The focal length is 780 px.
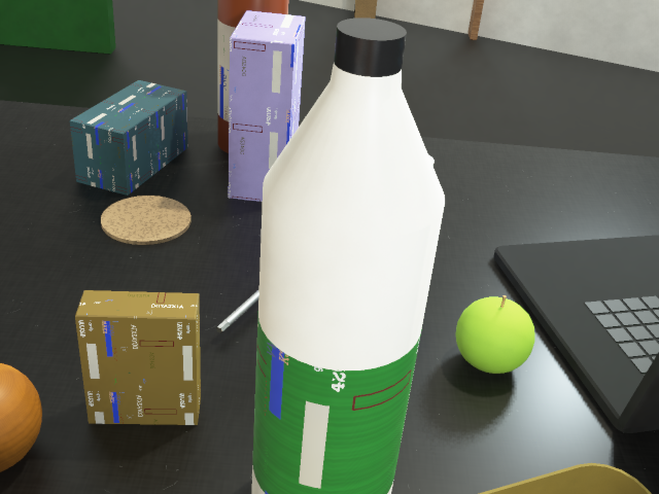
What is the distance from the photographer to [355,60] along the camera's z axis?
328mm

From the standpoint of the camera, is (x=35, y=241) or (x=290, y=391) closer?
(x=290, y=391)

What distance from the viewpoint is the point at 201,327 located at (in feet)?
2.104

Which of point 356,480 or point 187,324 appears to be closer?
point 356,480

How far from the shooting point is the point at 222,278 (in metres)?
0.701

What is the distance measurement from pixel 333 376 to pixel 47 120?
2.258ft

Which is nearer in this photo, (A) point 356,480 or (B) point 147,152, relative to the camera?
(A) point 356,480

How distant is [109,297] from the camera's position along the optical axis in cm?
50.9

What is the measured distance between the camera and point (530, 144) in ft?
8.519

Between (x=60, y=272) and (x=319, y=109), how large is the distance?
0.424 meters

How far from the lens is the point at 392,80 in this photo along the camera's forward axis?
1.100ft

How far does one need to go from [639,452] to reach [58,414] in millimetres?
417

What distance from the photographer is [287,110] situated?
0.761m

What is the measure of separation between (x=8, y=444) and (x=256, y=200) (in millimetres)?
401

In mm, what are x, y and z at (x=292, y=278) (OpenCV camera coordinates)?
(-17, 15, 363)

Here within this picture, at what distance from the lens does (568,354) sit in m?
0.636

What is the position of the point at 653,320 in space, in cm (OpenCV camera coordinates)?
(28.1, 6.4, 67.7)
